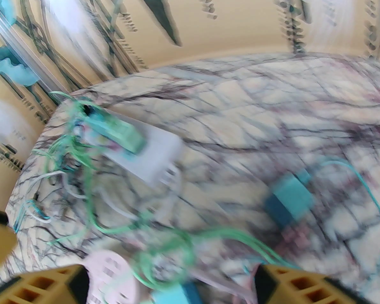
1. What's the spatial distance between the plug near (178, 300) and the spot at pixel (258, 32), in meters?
It's about 0.467 meters.
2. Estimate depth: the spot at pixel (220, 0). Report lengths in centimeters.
I'd estimate 33.5 centimeters.
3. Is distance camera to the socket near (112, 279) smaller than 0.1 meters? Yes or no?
no
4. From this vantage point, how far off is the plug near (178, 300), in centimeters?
17.1 centimeters, roughly.
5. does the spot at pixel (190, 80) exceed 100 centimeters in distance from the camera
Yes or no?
no
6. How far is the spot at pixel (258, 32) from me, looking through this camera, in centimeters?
It's 37.3 centimeters away.
